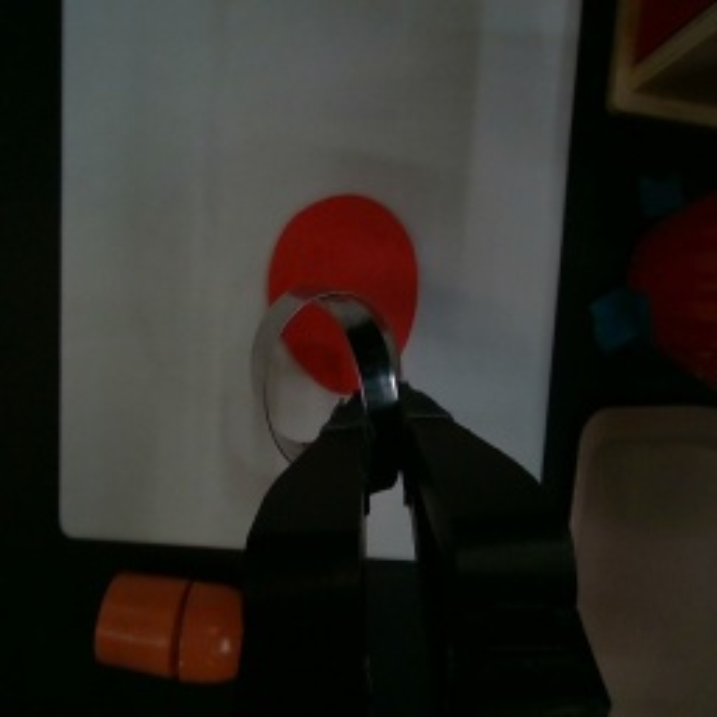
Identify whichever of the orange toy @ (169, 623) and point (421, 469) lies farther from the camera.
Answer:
the orange toy @ (169, 623)
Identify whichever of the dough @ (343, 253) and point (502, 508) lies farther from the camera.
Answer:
the dough @ (343, 253)
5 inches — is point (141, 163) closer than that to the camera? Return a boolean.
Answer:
false
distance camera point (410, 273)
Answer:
~249 millimeters
